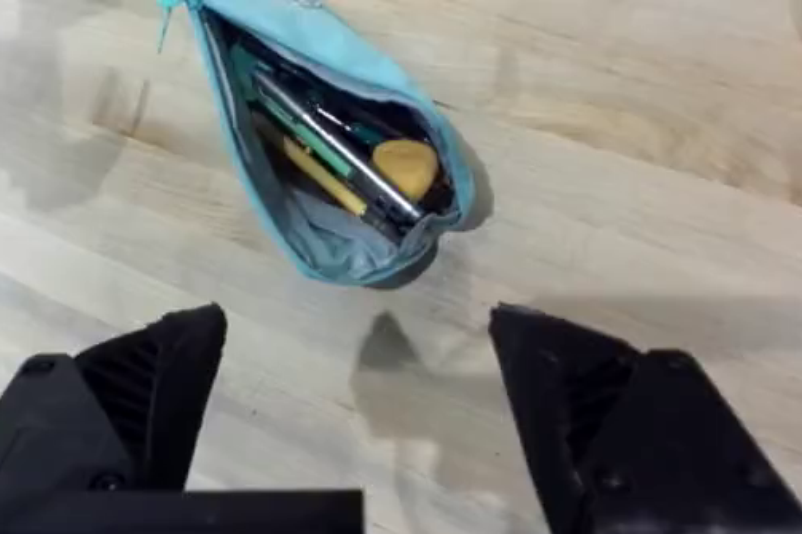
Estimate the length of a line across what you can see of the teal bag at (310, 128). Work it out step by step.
Actual size ≈ 10.6 cm
Edge pixels: (237, 164), (411, 81)
Size in pixels = √((411 − 237)² + (164 − 81)²) = 193 px
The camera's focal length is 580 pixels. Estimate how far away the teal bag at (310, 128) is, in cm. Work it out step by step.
Depth = focal length × actual size / size in pixels = 580 × 10.6 / 193 = 31.9 cm
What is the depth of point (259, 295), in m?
0.410
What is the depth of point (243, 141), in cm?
33.1
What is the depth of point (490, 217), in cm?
37.3
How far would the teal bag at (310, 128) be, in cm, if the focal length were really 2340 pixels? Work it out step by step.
Depth = focal length × actual size / size in pixels = 2340 × 10.6 / 193 = 128.5 cm
